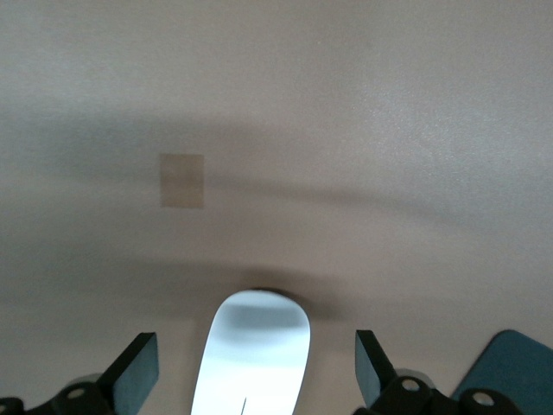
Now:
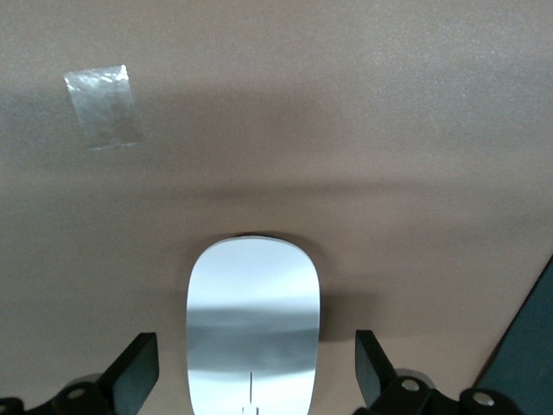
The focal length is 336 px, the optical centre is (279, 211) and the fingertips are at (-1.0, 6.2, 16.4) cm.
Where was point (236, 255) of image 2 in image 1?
[251, 302]
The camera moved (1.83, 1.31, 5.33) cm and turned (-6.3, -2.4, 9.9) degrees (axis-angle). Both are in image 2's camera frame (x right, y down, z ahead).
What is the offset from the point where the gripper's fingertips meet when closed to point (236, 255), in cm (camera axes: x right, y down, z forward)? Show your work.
Same point in image 1: (251, 302)
Lens distortion: small
Corrected for the turn = (251, 302) rotated by (6.3, 2.4, -9.9) degrees = (278, 266)
Shift in x = 278 - 236 = 42 px
Pixels from centre = 278 - 279 = -1 px
Depth = (focal length · move right - pixels from centre · move ahead) / shift = (336 · 1.83 - (-1) · 5.33) / 42 = (614.88 - (-5.33)) / 42 = 620.21 / 42 = 14.8 cm
Right of the camera = (x - centre x) · depth / focal length = (236 - 279) · 14.8 / 336 = -1.9 cm
Down from the camera = (y - centre y) · depth / focal length = (255 - 211) · 14.8 / 336 = 1.9 cm
Offset = (right, down, depth) - fingertips = (-1.9, 1.9, 14.8) - (-1.0, 6.2, 16.4) = (-0.9, -4.3, -1.6) cm
If I closed now, would that point be between the fingertips? no
